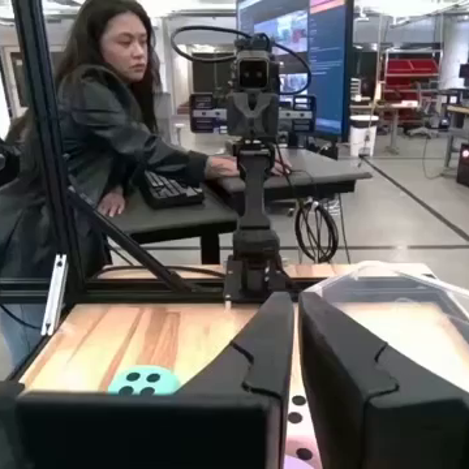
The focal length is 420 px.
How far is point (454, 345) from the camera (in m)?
0.708
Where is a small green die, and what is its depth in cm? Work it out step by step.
Position in the image: (147, 379)
Edges: (112, 380), (177, 380)
Size in pixels = 177 - 112 = 65 px
Real size: about 7.9 cm
Depth = focal length * real size / size in pixels = 420 * 7.9 / 65 = 51.0 cm
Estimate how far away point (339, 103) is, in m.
1.037
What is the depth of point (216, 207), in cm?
119.4
